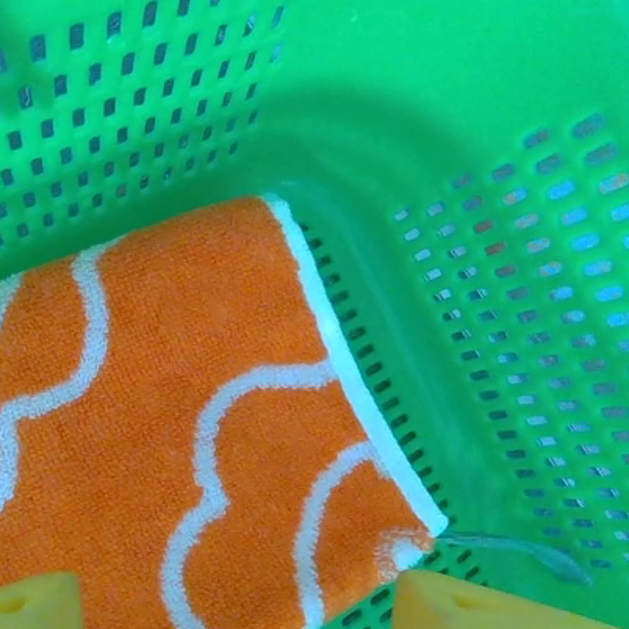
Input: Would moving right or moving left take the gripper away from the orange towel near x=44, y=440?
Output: Right.
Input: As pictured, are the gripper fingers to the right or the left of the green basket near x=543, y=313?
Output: Left.
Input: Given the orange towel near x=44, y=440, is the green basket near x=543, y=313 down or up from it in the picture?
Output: Up.
